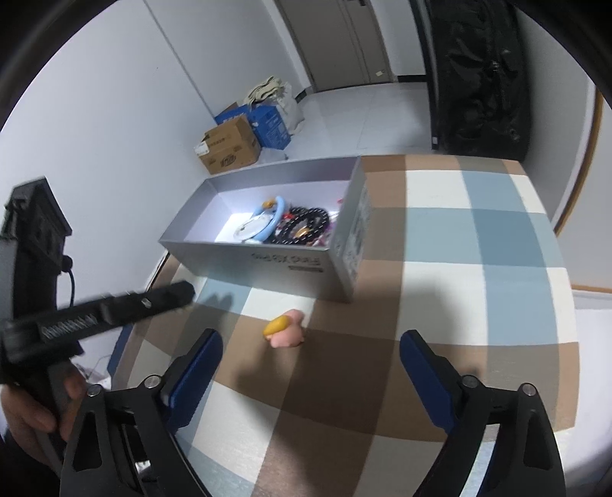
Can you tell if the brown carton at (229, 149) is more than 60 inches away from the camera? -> no
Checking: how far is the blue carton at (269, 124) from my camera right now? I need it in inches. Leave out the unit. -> 44.2
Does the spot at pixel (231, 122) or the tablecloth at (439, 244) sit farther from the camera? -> spot at pixel (231, 122)
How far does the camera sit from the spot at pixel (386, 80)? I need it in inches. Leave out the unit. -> 65.5
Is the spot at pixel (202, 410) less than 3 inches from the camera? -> no
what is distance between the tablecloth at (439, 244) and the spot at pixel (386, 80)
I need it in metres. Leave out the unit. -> 2.388
